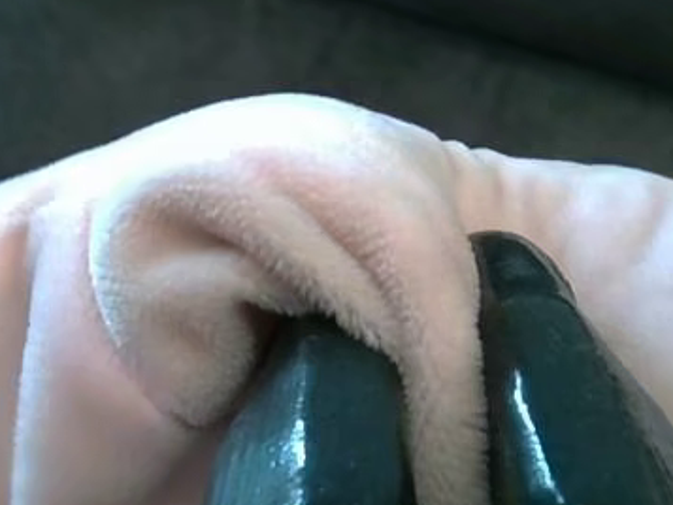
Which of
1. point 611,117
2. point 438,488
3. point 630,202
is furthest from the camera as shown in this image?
point 611,117

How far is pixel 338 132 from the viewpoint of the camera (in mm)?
77

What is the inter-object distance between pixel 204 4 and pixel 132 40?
5.3 cm

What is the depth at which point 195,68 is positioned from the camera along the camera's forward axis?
497 millimetres

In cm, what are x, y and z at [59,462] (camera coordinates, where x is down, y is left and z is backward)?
(2.1, 2.8, -7.6)

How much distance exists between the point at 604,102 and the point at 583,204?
0.391 meters

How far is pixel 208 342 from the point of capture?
0.234 ft

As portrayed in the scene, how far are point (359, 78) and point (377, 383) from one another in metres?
0.444

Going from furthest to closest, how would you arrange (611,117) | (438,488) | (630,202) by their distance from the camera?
(611,117)
(630,202)
(438,488)

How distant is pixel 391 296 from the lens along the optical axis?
66 mm

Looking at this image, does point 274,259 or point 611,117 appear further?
point 611,117

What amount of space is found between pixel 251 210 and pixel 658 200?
2.76 inches

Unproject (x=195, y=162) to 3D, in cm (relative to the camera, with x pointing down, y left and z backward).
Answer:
(-0.9, 1.3, -7.2)

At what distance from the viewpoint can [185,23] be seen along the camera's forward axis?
0.495 m

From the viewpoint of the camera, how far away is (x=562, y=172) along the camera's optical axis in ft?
0.390

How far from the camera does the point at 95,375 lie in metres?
0.074

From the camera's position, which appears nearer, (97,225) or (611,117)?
(97,225)

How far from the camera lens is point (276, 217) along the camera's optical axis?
0.224 ft

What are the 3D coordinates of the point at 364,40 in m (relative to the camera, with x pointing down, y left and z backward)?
(-0.133, -0.017, -0.484)

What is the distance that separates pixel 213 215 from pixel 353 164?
0.014 m

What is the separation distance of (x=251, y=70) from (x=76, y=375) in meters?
0.440

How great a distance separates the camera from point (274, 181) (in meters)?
0.070

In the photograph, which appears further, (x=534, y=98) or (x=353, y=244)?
(x=534, y=98)
